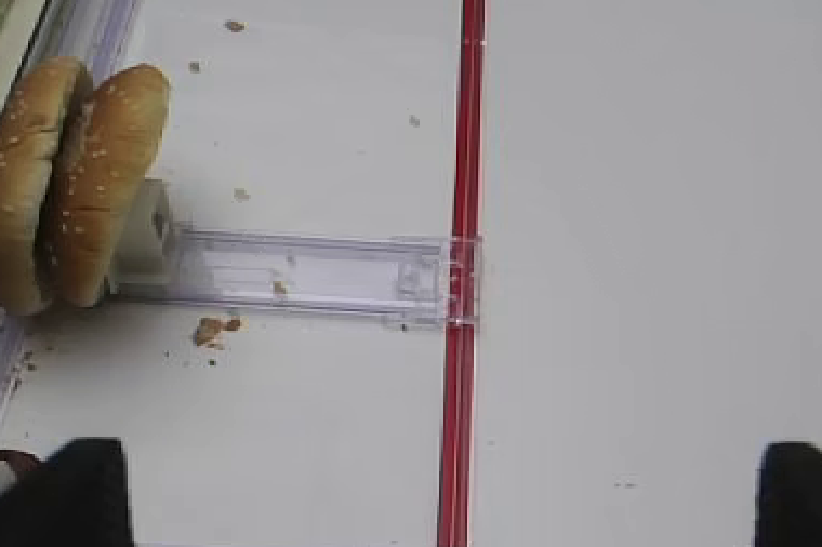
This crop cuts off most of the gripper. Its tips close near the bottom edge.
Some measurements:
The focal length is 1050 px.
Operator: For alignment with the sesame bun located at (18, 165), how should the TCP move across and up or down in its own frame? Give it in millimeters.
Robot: left by 131 millimeters, then down by 28 millimeters
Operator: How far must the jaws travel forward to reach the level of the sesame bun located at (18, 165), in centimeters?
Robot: ~21.5 centimeters
